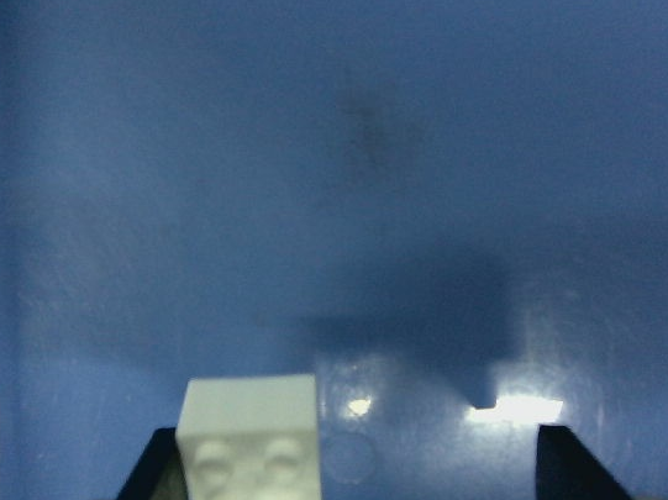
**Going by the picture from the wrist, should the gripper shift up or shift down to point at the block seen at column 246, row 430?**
Up.

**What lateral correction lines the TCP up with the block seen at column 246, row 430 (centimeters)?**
Left 2.9 centimeters.

